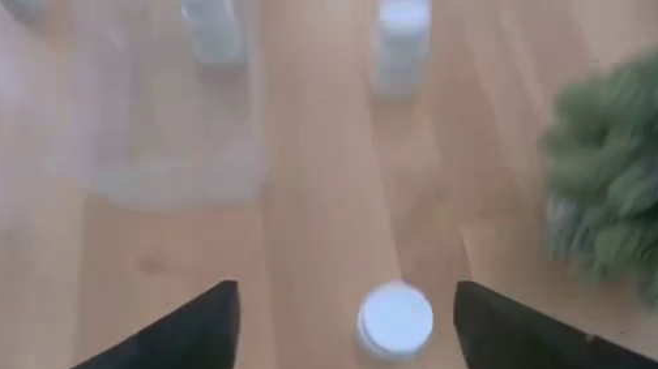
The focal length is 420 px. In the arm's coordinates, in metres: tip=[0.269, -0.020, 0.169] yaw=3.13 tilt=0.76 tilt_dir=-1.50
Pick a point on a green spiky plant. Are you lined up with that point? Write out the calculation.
Green spiky plant: pixel (633, 141)
Going straight down, the gripper lands at: (342, 365)
Gap right in the picture ~ 0.141 m
Gap up in the picture ~ 0.091 m
Picture right, in the arm's axes = (cos(yaw), sin(yaw)) = (cos(3.13), sin(3.13)) = (-1.000, 0.012)
Picture up, in the arm's axes = (-sin(yaw), cos(yaw)) = (-0.012, -1.000)
Move = gap right * picture right + gap up * picture up = 0.141 * (-1.000, 0.012) + 0.091 * (-0.012, -1.000) = (-0.142, -0.089) m
Goal = tip + move = (0.269, -0.020) + (-0.142, -0.089) = (0.127, -0.109) m
Distance to move = sqrt((-0.142)**2 + (-0.089)**2) = 0.168 m
Lined up (within 0.02 m)? 0.168 >= 0.02, so no
